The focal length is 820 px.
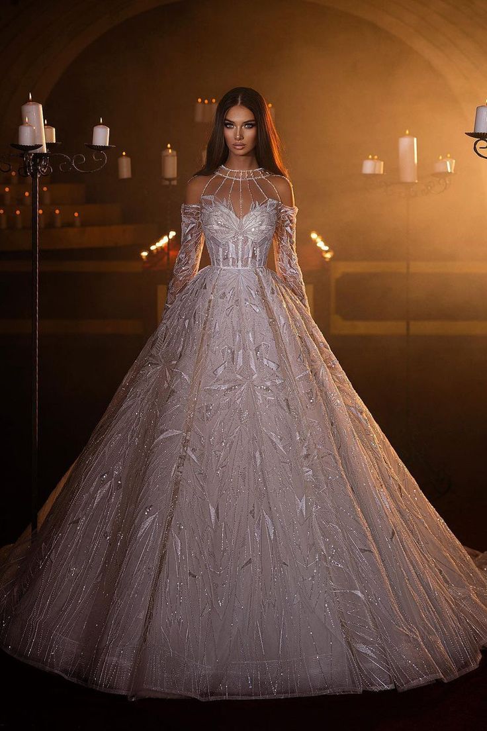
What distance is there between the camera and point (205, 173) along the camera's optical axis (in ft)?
8.82

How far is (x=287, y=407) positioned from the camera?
2346 millimetres

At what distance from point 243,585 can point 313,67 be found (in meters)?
5.74

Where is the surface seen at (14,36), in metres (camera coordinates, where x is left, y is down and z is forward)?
(1.62, -2.34, 5.80)

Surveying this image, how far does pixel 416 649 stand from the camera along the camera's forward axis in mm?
2158

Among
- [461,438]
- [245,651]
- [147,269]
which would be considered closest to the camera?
[245,651]

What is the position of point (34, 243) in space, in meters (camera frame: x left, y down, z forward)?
(0.80, -0.47, 3.13)

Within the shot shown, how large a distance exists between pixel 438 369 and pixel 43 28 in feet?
13.5

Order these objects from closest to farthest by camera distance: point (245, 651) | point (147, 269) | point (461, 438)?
point (245, 651)
point (461, 438)
point (147, 269)

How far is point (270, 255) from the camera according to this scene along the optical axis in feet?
19.2

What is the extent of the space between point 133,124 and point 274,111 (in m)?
1.24

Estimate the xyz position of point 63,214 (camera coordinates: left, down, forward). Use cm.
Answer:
(158, -132, 717)

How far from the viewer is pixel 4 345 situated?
7.02 m

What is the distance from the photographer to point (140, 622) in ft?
6.80

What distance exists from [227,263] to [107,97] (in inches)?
193

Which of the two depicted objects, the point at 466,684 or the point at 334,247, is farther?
the point at 334,247

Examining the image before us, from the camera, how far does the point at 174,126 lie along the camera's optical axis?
23.3 ft

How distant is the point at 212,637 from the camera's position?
81.5 inches

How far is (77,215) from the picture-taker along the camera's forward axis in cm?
717

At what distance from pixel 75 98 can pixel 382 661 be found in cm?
596

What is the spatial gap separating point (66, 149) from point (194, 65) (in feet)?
4.25

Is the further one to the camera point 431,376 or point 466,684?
point 431,376

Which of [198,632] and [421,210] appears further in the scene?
[421,210]
